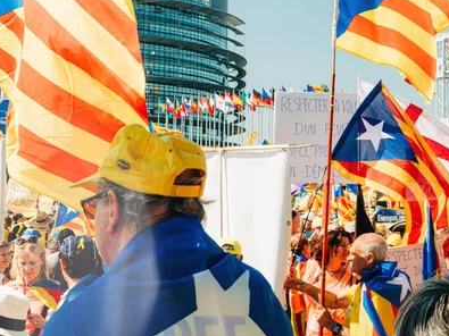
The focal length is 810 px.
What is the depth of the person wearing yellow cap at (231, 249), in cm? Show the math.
Opposite edges: (219, 243), (243, 256)
Physical size: about 17.5 cm
Size in the image = sqrt((243 - 219)^2 + (256 - 243)^2) = 27 px
Depth = focal length * physical size / size in the image = 810 * 17.5 / 27 = 525.0 cm
